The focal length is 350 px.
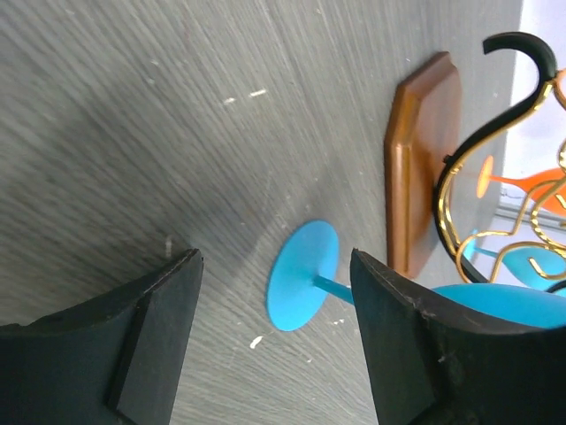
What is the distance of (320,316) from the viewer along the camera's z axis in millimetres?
261

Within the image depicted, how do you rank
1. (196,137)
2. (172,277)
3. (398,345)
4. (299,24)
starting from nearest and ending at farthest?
(398,345)
(172,277)
(196,137)
(299,24)

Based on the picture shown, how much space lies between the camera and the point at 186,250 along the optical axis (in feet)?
0.488

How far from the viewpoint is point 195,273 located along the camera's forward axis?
142mm

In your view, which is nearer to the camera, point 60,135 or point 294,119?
point 60,135

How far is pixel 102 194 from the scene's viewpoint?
0.379 feet

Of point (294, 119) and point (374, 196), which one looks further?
point (374, 196)

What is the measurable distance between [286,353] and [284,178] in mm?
125

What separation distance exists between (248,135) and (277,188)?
3.6 cm

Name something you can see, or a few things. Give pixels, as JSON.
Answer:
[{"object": "blue glass", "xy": [302, 274]}]

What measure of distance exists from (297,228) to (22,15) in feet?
0.506

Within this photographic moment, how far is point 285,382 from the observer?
24.6cm

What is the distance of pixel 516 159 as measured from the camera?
73.5cm

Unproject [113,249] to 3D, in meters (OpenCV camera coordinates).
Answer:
(-0.059, 0.012, 0.124)

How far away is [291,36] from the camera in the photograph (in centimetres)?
16.3

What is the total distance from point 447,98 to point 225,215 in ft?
0.826

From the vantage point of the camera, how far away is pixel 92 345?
2.59 inches

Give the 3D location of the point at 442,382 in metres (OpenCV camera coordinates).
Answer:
(0.032, 0.032, 0.067)
